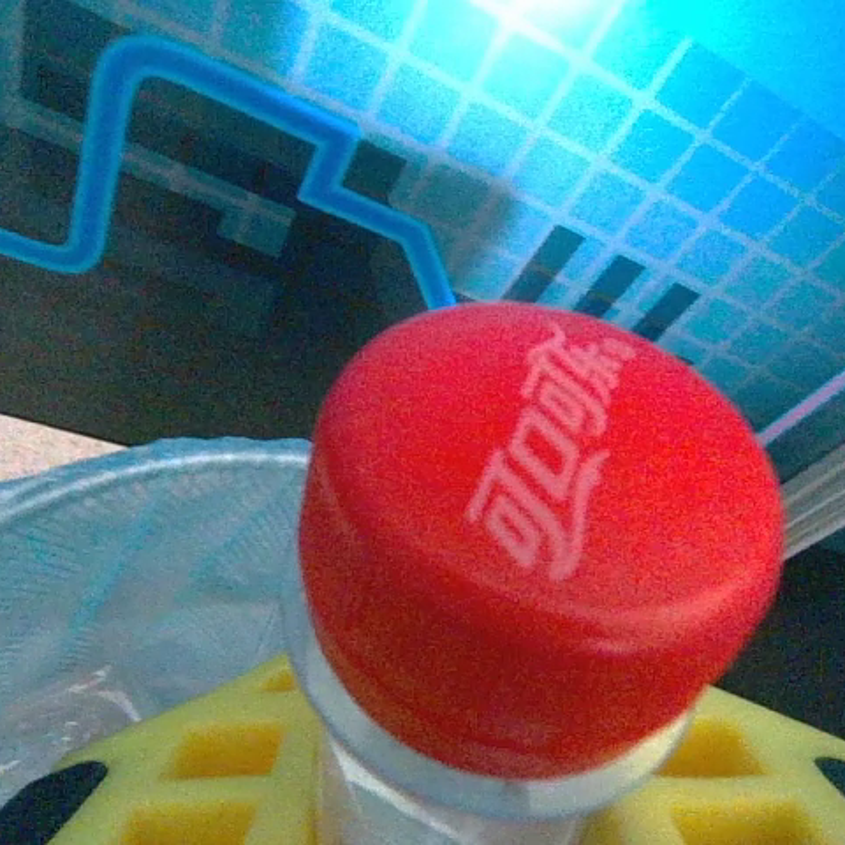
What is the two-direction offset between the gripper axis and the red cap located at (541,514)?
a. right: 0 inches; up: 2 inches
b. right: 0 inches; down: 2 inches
a.
